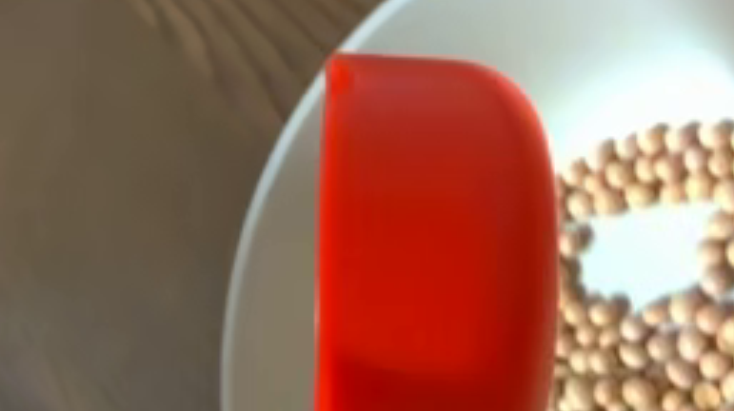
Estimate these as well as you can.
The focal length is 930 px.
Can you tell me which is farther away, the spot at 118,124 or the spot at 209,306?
The spot at 118,124.

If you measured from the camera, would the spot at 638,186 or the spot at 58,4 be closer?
The spot at 638,186.

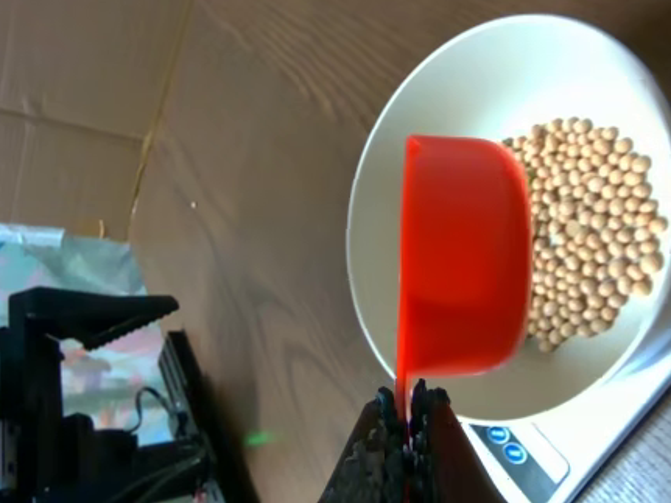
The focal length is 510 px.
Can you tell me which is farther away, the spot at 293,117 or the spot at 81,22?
The spot at 81,22.

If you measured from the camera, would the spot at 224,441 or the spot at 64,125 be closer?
The spot at 224,441.

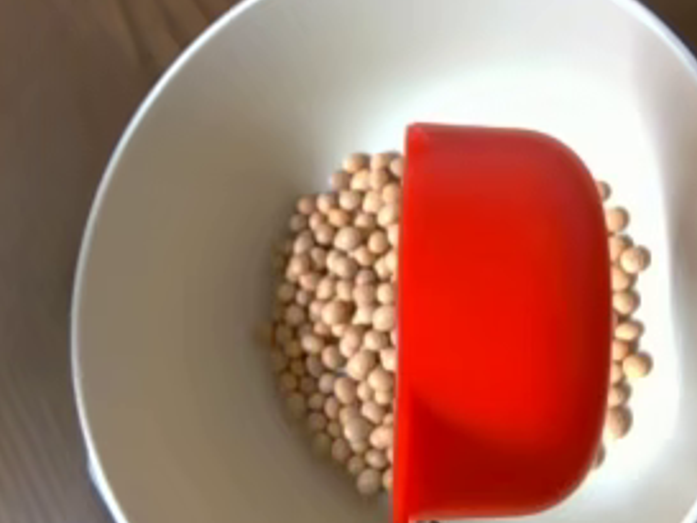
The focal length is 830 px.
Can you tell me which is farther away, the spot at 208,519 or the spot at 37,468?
The spot at 37,468.

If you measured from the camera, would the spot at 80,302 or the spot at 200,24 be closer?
The spot at 80,302.

